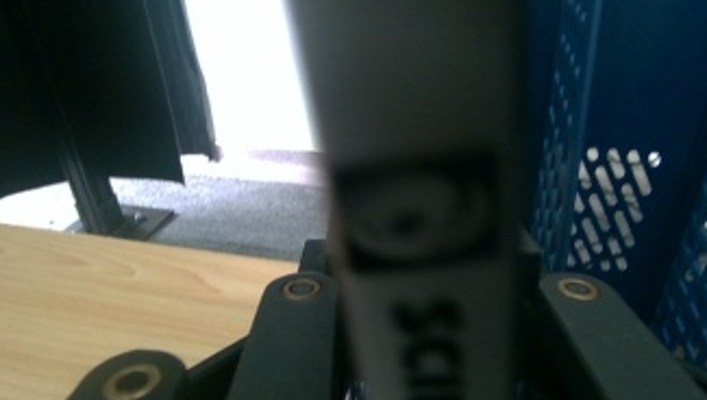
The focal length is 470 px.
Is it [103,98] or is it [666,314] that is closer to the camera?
[666,314]

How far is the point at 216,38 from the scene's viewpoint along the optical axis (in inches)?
67.96

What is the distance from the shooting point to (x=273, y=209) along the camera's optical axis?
1.619m

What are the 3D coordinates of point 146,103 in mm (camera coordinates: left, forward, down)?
(587, 1358, -277)

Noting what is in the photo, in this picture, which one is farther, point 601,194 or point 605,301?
point 601,194

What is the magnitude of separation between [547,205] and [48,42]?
1.462m

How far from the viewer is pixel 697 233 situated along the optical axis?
0.239 m

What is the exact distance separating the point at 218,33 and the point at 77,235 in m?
1.421

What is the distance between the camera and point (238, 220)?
5.186ft

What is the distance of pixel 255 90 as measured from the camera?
1.794 metres

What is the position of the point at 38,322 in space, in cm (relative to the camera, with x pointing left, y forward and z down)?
(23.9, 36.8, 9.3)

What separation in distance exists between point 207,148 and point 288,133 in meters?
0.347

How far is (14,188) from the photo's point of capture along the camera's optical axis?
4.559 feet

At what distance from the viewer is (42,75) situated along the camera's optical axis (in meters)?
1.304

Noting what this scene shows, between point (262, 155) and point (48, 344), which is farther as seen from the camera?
point (262, 155)

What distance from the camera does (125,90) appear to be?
134.3cm

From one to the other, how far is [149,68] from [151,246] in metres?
1.025

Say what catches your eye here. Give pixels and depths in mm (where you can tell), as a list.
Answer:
- blue perforated plastic basket (649, 90): 238 mm
- upright book (416, 90)
